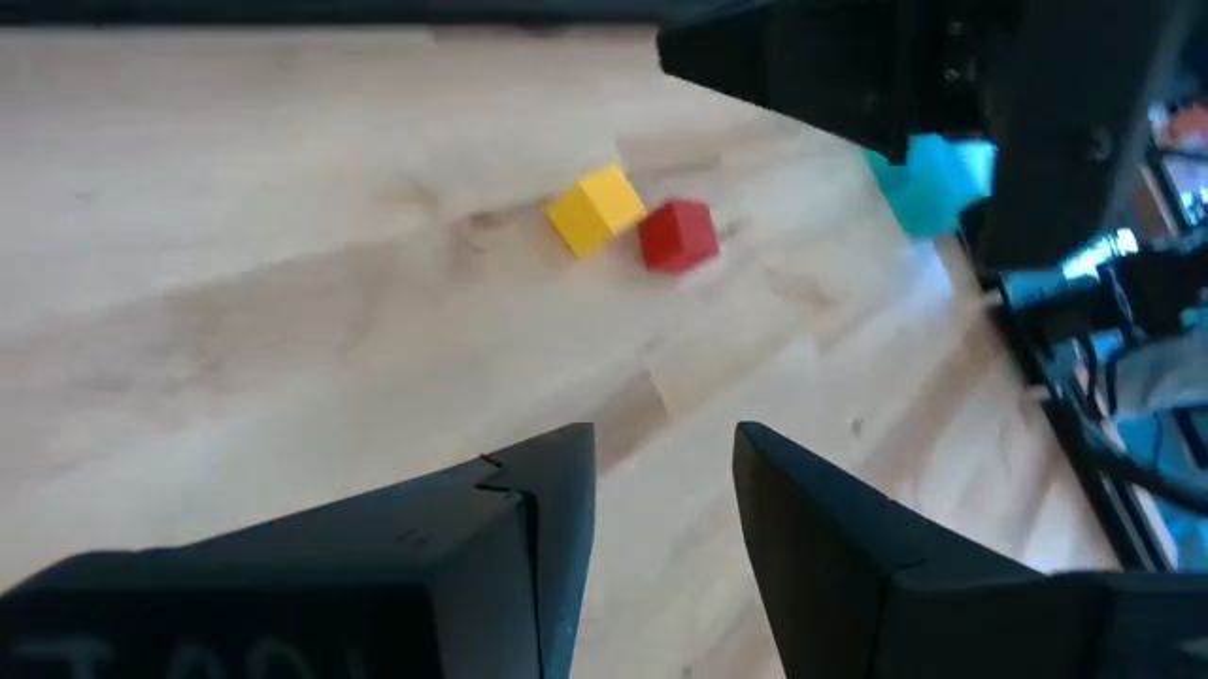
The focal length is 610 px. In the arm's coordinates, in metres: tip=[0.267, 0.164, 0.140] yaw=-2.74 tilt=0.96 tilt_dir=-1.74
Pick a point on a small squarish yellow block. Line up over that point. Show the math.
Small squarish yellow block: pixel (597, 208)
Spot straight below the gripper: (388, 533)
Gap right in the picture ≈ 0.068 m
Gap up in the picture ≈ 0.153 m
Picture right, in the arm's axes = (cos(yaw), sin(yaw)) = (cos(-2.74), sin(-2.74)) = (-0.920, -0.391)
Picture up, in the arm's axes = (-sin(yaw), cos(yaw)) = (0.391, -0.920)
Move = gap right * picture right + gap up * picture up = 0.068 * (-0.920, -0.391) + 0.153 * (0.391, -0.920) = (-0.003, -0.167) m
Goal = tip + move = (0.267, 0.164) + (-0.003, -0.167) = (0.264, -0.003) m
Distance to move = sqrt((-0.003)^2 + (-0.167)^2) = 0.167 m
Lined up before the move (within 0.02 m)? 0.167 >= 0.02, so no
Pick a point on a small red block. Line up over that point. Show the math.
Small red block: pixel (676, 232)
Spot straight below the gripper: (388, 533)
Gap right in the picture ≈ 0.117 m
Gap up in the picture ≈ 0.157 m
Picture right, in the arm's axes = (cos(yaw), sin(yaw)) = (cos(-2.74), sin(-2.74)) = (-0.920, -0.391)
Picture up, in the arm's axes = (-sin(yaw), cos(yaw)) = (0.391, -0.920)
Move = gap right * picture right + gap up * picture up = 0.117 * (-0.920, -0.391) + 0.157 * (0.391, -0.920) = (-0.046, -0.190) m
Goal = tip + move = (0.267, 0.164) + (-0.046, -0.190) = (0.221, -0.026) m
Distance to move = sqrt((-0.046)^2 + (-0.190)^2) = 0.195 m
Lined up before the move (within 0.02 m)? 0.195 >= 0.02, so no
